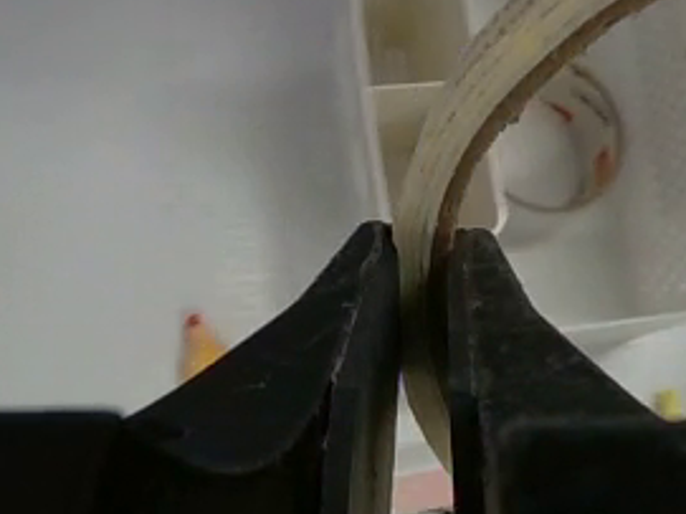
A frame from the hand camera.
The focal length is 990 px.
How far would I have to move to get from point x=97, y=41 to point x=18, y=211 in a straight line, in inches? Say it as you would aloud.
four inches
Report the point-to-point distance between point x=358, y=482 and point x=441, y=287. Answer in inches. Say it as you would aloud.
two inches
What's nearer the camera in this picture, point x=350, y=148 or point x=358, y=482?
point x=358, y=482
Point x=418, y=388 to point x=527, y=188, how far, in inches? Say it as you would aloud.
fifteen inches
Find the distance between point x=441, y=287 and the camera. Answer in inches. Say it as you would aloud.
five inches
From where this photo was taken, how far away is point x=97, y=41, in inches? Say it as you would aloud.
nineteen inches
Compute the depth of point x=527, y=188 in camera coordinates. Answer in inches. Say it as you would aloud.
twenty inches
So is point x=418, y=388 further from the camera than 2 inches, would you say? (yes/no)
yes
